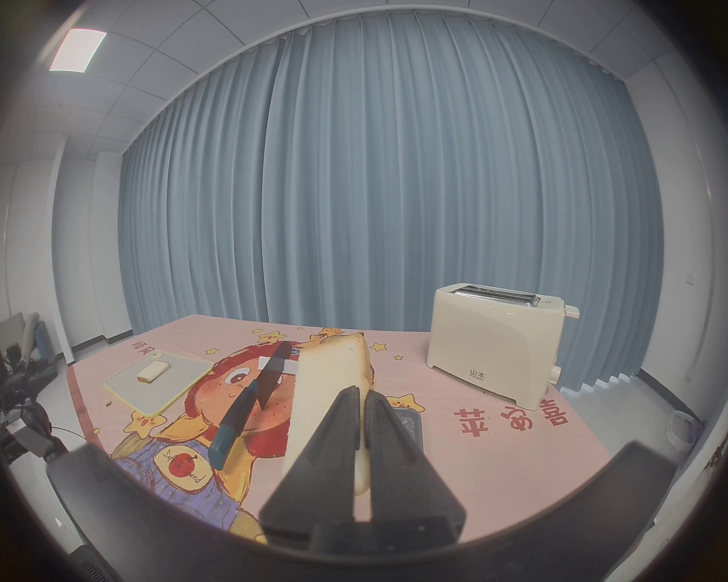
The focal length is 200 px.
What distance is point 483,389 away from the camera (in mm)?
294

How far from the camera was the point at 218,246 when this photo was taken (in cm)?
121.4

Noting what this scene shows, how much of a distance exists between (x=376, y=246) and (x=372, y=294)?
0.851 ft

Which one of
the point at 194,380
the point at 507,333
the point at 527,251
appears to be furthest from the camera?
the point at 527,251

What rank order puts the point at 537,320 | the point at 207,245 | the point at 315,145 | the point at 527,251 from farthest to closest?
the point at 207,245
the point at 315,145
the point at 527,251
the point at 537,320

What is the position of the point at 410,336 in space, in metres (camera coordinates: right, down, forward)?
(0.132, 0.124, 0.529)

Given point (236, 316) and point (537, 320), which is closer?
point (537, 320)

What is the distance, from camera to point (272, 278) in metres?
1.140

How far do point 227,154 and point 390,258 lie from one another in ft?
4.470

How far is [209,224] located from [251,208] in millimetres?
497

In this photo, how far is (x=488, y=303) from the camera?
10.83 inches

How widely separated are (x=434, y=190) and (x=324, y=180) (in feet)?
1.915

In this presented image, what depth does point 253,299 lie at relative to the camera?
120.4 cm

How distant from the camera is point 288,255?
1.130m

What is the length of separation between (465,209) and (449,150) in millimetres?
325

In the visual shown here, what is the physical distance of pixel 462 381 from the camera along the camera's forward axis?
0.323 meters

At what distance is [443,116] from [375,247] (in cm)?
82.3

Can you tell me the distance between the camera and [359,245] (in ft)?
3.362

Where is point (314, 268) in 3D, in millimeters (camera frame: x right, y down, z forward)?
(-281, -133, 1145)

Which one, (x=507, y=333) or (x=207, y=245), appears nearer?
(x=507, y=333)

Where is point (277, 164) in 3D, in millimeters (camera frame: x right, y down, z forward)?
(-511, -765, 1011)

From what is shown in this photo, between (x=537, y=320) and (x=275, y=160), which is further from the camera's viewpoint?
(x=275, y=160)

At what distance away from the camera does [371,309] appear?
1093 millimetres
